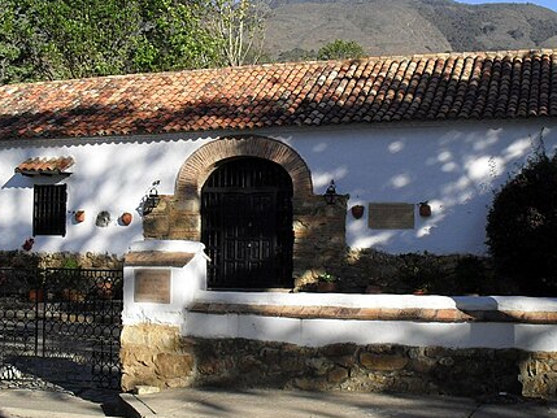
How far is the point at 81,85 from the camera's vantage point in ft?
76.9

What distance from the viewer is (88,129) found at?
64.7 feet

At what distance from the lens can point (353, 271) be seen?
17.4 meters

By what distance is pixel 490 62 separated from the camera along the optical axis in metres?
19.3

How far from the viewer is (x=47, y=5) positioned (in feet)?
110

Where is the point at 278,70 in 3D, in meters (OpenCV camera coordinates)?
(0.00, -3.46, 21.46)

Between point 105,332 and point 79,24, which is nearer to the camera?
point 105,332

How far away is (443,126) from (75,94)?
1036 cm

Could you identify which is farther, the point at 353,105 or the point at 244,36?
the point at 244,36

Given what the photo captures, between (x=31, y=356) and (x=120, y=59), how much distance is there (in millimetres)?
22841

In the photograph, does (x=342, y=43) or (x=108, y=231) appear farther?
(x=342, y=43)

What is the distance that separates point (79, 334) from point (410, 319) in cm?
690

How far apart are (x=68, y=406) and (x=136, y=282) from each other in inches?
60.7

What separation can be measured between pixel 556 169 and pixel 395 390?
8035 mm

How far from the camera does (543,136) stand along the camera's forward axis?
53.9 feet

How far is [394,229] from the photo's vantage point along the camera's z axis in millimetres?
17262

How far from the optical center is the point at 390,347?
8.90 m

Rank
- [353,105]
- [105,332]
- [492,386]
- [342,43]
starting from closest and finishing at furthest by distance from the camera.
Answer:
[492,386] → [105,332] → [353,105] → [342,43]

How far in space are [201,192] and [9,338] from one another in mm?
5902

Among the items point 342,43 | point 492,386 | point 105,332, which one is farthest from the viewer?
point 342,43

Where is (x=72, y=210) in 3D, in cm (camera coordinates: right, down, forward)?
(-477, 5, 1999)

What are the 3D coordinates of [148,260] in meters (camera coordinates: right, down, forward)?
(-1.46, 0.58, 9.70)

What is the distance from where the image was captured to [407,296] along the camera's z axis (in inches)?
363
